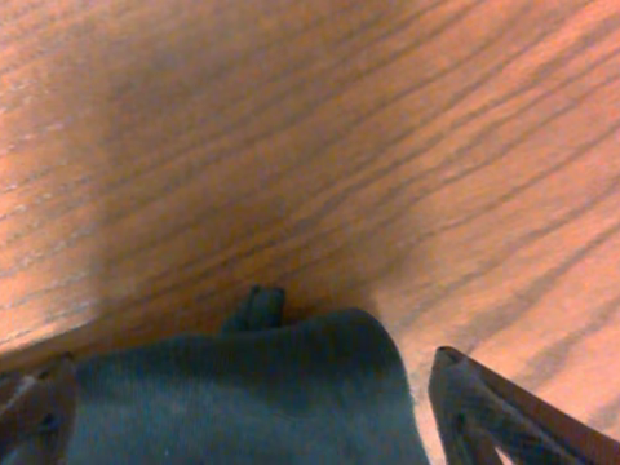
Query: The dark fabric at (268, 393): how far in front of the fingers, along the direction the hand points?
Result: 0.9 centimetres
Query: For the gripper to line up with the dark fabric at (268, 393), what vertical move in the gripper's frame is needed?
Result: down: 1.2 centimetres
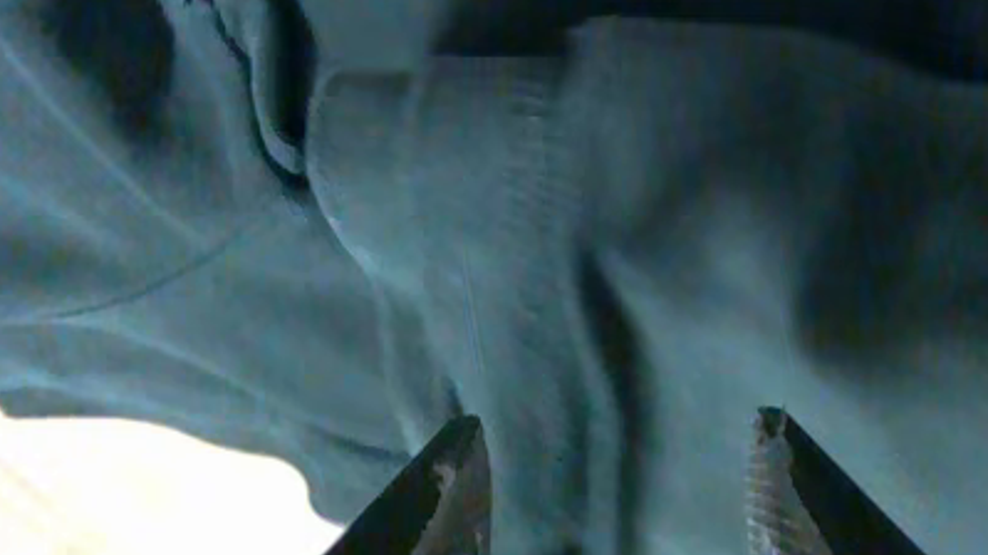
Query: The dark cloth at (342, 152): how far in front of the fingers, along the direction the hand points?
Result: 5.7 centimetres
Query: For the gripper to line up with the dark cloth at (342, 152), what vertical move in the gripper's frame is needed?
Result: up: 1.8 centimetres
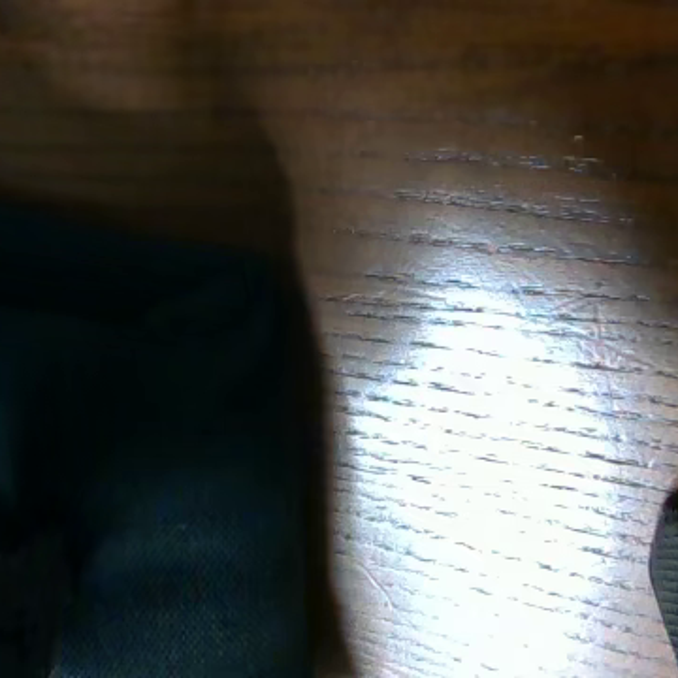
Query: The dark fabric at (21, 364): how far in front of the fingers, along the direction the hand points?
Result: 1.3 centimetres
Query: For the gripper to line up with the dark fabric at (21, 364), what vertical move in the gripper's frame is needed?
Result: up: 2.7 centimetres
